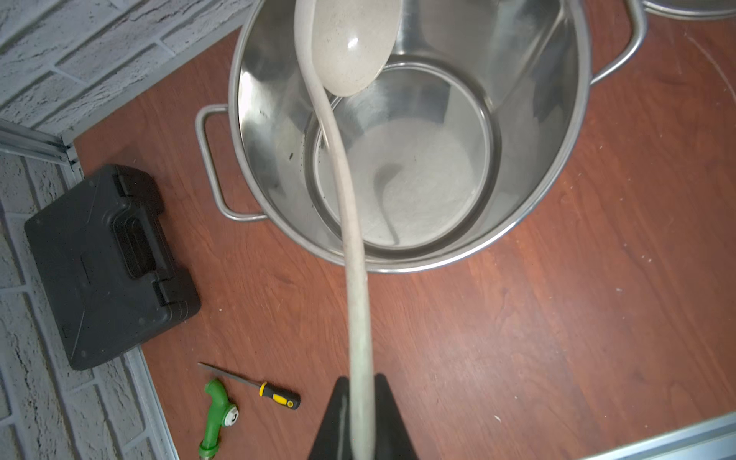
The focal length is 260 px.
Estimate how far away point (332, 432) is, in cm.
6.6
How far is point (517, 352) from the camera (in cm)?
32.5
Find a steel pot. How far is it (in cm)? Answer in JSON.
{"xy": [461, 130], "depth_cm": 33.0}
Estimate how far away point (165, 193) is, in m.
0.412
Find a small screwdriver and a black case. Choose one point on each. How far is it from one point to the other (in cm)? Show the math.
Small screwdriver: at (287, 398), depth ≈ 35.7 cm
Black case: at (121, 293), depth ≈ 34.4 cm
Difference across the image ≈ 25.9 cm
Depth difference = 35.7 - 34.4 = 1.3 cm
Total distance = sqrt(difference across the image^2 + depth difference^2) = sqrt(25.9^2 + 1.3^2) = 25.9 cm
